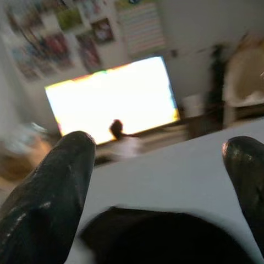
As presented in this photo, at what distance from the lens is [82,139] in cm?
9.0

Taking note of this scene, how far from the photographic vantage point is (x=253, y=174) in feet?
0.252

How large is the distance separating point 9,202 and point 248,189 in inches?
3.06

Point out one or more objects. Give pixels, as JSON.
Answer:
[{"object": "bright window", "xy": [112, 93]}]

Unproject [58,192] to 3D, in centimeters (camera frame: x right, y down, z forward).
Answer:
(-2.1, 1.7, 6.5)

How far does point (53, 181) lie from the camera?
0.066 metres

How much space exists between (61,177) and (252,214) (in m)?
0.067

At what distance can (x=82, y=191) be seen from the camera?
8.1 centimetres

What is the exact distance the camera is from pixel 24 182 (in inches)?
2.61

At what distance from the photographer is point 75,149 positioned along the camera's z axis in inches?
3.21

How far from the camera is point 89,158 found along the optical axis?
90 millimetres

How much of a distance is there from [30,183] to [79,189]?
0.017 meters

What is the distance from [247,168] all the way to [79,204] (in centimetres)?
6.2

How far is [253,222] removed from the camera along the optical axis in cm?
7.7

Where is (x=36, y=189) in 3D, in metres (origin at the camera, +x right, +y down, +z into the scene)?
(-0.026, 0.016, 0.062)
